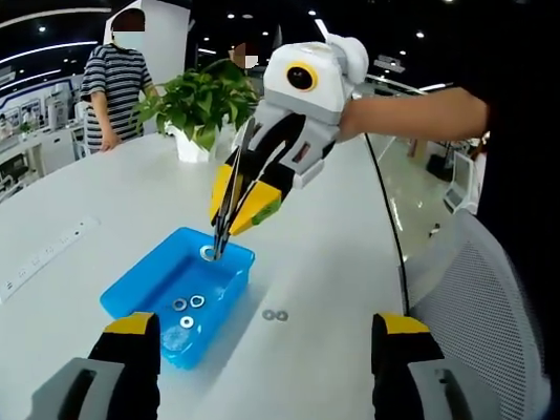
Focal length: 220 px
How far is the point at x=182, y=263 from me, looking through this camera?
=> ~297mm
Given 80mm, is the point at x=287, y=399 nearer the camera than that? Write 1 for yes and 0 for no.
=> 0
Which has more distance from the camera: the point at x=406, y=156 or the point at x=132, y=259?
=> the point at x=406, y=156
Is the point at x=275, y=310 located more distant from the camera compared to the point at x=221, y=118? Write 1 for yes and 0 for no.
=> 0
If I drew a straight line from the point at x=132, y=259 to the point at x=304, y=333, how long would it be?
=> ~277mm
